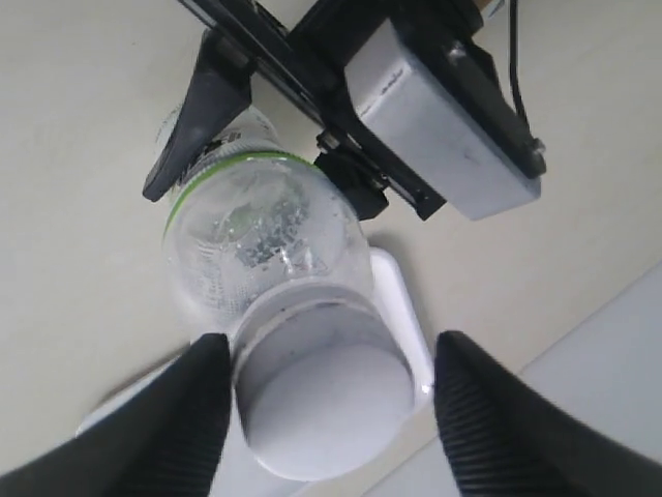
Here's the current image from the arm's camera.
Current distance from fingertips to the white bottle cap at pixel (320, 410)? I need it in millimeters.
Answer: 11 millimeters.
